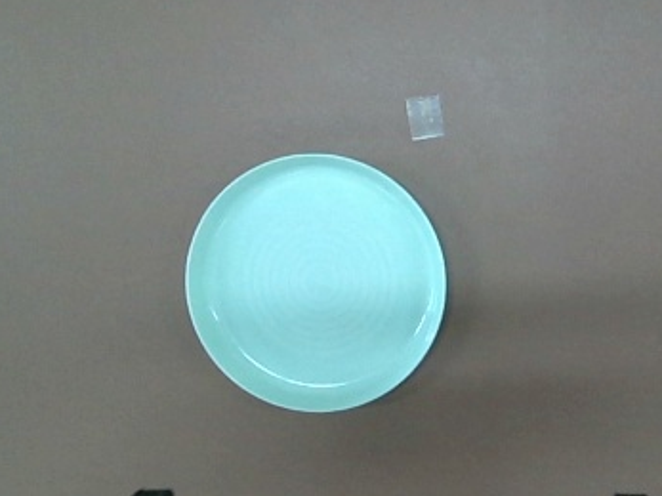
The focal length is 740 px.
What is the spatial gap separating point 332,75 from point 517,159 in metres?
0.144

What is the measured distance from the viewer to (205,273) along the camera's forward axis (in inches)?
21.57

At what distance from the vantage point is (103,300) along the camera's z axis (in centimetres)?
57.4

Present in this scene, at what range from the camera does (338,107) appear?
530 mm

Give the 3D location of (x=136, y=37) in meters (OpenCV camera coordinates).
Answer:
(-0.136, -0.151, 0.549)

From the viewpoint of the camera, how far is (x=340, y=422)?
55.4cm

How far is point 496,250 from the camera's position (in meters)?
0.521

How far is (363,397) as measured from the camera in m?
0.535

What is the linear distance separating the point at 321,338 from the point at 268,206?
0.336 ft

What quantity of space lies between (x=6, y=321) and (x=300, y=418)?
0.229 meters

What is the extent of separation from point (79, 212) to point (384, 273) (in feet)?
0.746

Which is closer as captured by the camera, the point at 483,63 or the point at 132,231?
the point at 483,63

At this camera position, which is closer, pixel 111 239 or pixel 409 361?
pixel 409 361

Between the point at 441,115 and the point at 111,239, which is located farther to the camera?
the point at 111,239

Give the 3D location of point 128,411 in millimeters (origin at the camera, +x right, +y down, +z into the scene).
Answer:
(-147, 121, 579)

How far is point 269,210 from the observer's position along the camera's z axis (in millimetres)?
541

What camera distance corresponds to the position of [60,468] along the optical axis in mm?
592

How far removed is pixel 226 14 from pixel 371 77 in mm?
112

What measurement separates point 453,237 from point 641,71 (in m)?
0.178

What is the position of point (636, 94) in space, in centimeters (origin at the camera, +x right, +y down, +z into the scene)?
(21.5, -10.8, 49.3)

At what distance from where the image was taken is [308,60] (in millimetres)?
530
